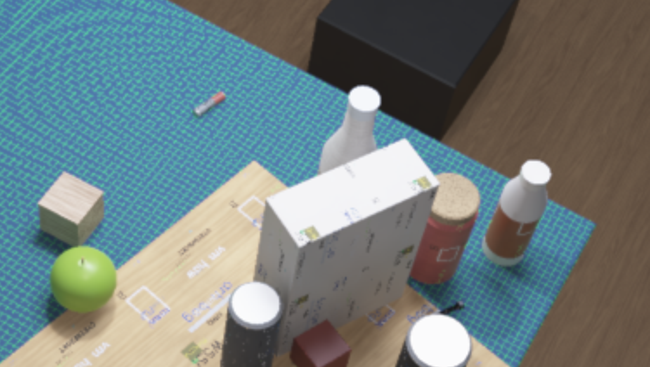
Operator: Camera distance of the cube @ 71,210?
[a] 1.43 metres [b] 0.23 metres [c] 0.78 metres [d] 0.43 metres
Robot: a
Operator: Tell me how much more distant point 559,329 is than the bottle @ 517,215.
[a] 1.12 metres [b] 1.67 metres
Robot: a
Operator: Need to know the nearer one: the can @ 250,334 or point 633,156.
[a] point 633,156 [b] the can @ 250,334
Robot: b
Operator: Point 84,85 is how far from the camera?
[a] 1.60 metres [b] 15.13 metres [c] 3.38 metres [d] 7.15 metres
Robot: a
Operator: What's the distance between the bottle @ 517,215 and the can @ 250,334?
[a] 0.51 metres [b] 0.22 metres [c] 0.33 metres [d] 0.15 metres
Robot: c
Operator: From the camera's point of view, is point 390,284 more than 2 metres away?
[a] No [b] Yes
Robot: a
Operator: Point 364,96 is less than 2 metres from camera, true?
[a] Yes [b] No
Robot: a
